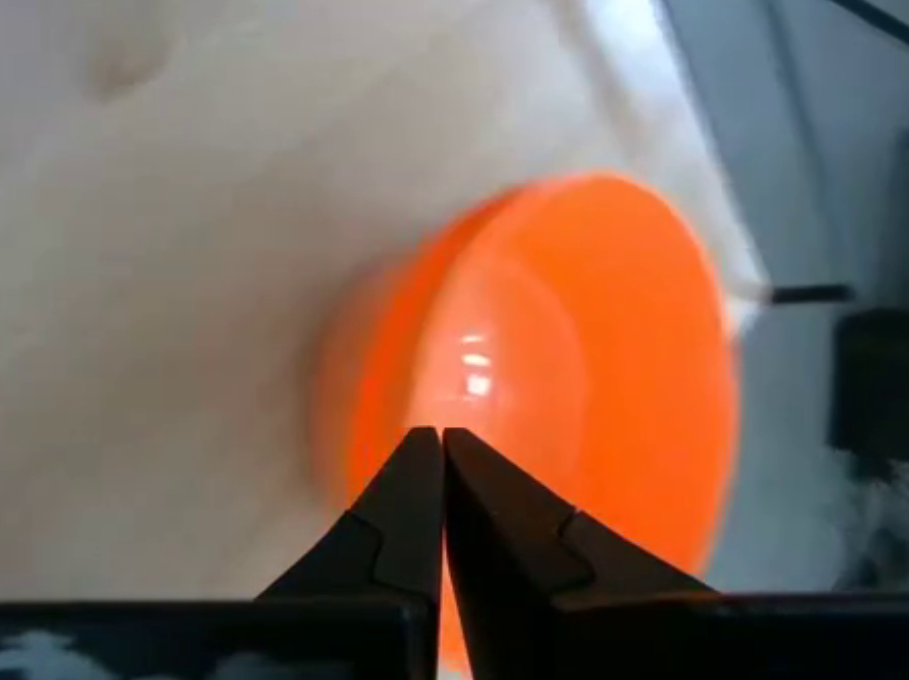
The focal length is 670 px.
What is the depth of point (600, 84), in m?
0.218
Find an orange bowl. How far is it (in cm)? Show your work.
Location: (559, 375)
Opposite edges: (348, 311), (734, 390)
Span in pixels = sqrt((734 - 348)^2 + (390 - 311)^2) = 394 px
Actual span ≈ 10.7 cm
Depth = focal length * actual span / span in pixels = 670 * 10.7 / 394 = 18.2 cm
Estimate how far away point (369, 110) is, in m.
0.176
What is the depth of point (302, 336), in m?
0.171
